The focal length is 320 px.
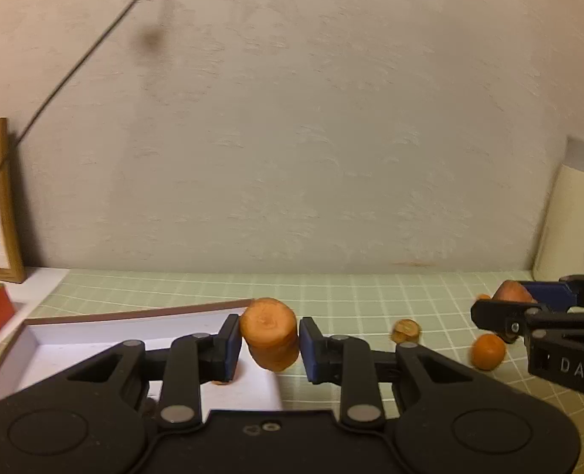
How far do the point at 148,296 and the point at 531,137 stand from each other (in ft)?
2.322

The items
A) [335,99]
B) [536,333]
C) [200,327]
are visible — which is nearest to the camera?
[536,333]

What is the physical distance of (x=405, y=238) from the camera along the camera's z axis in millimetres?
513

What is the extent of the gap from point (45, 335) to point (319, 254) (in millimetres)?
451

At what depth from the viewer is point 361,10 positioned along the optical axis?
375 millimetres

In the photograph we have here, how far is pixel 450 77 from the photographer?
1.326ft

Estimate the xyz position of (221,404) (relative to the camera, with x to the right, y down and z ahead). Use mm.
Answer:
(-68, 167, 280)

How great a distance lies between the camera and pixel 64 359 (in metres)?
0.313

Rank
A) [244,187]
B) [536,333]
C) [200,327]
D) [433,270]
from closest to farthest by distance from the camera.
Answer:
1. [536,333]
2. [200,327]
3. [244,187]
4. [433,270]

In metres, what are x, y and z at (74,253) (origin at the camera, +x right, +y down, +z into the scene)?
(-0.457, 0.032, 0.554)

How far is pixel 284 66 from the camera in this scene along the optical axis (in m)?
0.418

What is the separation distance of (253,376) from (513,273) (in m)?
0.501

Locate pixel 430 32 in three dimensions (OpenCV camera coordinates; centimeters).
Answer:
(21.8, -31.5, 37.9)

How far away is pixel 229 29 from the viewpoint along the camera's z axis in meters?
0.396

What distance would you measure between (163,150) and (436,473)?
0.525 metres

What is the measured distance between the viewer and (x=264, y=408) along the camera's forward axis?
0.921 feet

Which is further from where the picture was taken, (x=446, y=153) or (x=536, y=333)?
(x=446, y=153)

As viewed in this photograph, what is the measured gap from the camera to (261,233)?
521 millimetres

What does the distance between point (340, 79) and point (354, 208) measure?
20.3 cm

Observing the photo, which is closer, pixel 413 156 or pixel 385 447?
pixel 385 447

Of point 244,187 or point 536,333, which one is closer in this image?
point 536,333

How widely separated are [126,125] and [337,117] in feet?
1.121

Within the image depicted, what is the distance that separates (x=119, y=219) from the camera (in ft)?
1.712
